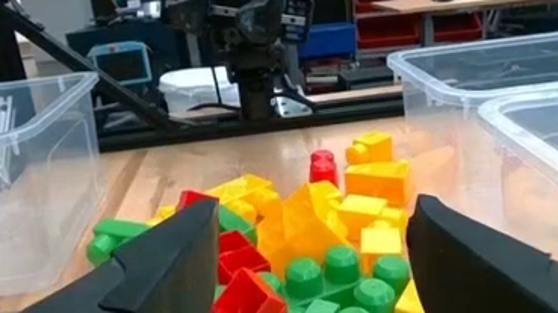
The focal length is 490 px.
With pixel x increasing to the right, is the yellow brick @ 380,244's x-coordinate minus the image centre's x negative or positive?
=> Positive.
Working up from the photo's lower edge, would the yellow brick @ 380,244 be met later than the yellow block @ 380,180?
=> No.
